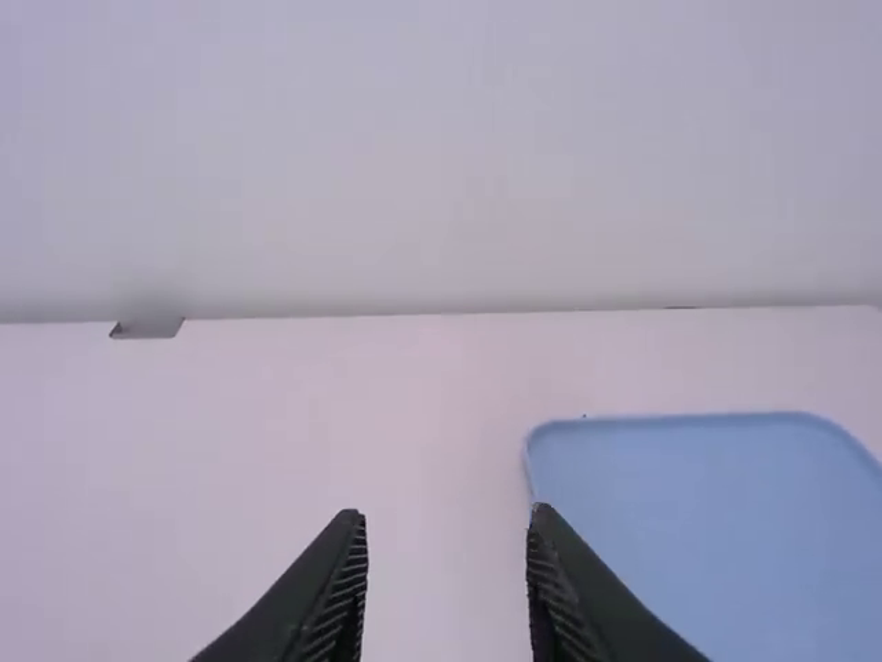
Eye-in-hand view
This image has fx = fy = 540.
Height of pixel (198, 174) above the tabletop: 6 in.
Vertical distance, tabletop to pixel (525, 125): 8 in.
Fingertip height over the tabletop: 9 in.
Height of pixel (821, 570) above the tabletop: 0 in.
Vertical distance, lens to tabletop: 13 in.
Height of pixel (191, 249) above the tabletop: 3 in.
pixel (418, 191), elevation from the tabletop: 5 in.
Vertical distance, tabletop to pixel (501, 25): 11 in.
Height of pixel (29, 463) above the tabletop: 0 in.
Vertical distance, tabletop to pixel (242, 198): 5 in.
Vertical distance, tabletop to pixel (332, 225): 4 in.
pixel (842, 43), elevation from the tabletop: 10 in.
